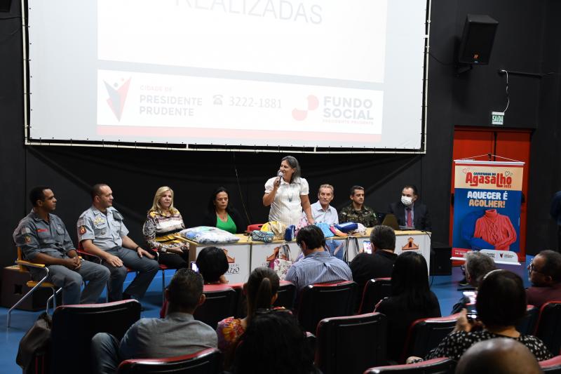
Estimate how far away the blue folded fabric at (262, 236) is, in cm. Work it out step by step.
Opposite edges: (251, 235), (274, 237)
Physical size across the line of sight ≈ 21.7 cm
Size in the image = √((274 − 251)² + (237 − 235)²) = 23 px
Focal length ≈ 560 px
Depth = focal length × physical size / size in the image = 560 × 21.7 / 23 = 528.3 cm
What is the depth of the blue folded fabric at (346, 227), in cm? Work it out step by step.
Opposite edges: (334, 226), (357, 224)
Physical size across the line of sight ≈ 24.1 cm
Size in the image = √((357 − 334)² + (226 − 224)²) = 23 px
Depth = focal length × physical size / size in the image = 560 × 24.1 / 23 = 586.8 cm
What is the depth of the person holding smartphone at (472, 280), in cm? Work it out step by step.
Opposite edges: (494, 262), (451, 313)
Physical size across the line of sight ≈ 38.3 cm
Size in the image = √((494 − 451)² + (313 − 262)²) = 67 px
Depth = focal length × physical size / size in the image = 560 × 38.3 / 67 = 320.1 cm
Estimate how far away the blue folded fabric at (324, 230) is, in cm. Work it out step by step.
Opposite edges: (320, 222), (332, 237)
Physical size across the line of sight ≈ 19.0 cm
Size in the image = √((332 − 320)² + (237 − 222)²) = 19 px
Depth = focal length × physical size / size in the image = 560 × 19.0 / 19 = 560.0 cm
